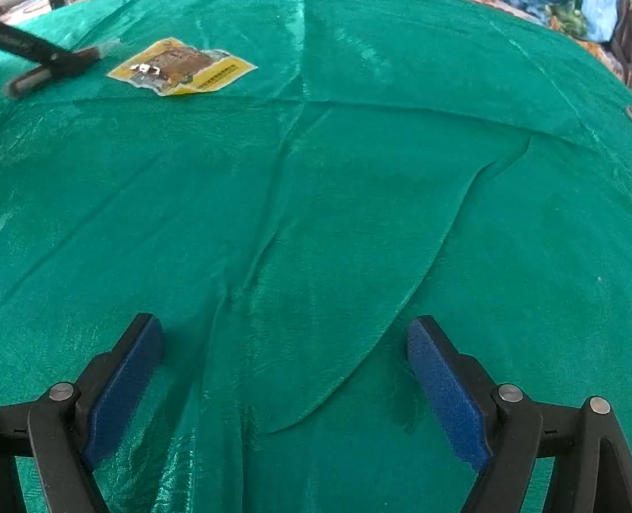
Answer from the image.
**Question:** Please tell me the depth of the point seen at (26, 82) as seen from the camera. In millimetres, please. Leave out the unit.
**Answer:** 198

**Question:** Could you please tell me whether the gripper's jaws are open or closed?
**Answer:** Open, with nothing held

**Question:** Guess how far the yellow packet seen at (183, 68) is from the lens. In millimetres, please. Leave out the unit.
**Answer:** 209

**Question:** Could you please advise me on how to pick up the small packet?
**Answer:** Grip it gently by its edges so the wrapping and contents aren't crushed.

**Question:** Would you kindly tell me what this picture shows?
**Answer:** A gripper with two blue-padded black fingers is over a creased green sheet, with a small yellow and clear packet and a dark object near the top left.

